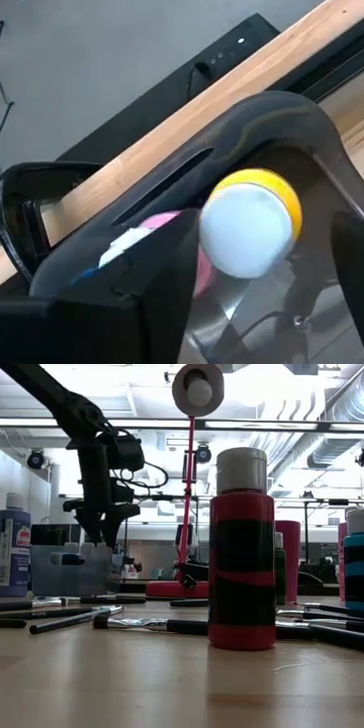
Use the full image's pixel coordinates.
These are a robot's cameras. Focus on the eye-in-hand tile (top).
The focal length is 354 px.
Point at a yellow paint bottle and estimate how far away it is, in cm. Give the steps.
Pixel: (249, 222)
Endpoints: (217, 185), (279, 256)
Span in the image = sqrt((279 - 217)**2 + (256 - 185)**2) = 94 px
Physical span ~ 2.5 cm
Distance = focal length * physical span / span in the image = 354 * 2.5 / 94 = 9.4 cm
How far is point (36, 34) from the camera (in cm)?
121.9
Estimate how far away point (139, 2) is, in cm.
113.8
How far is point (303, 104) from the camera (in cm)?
11.3
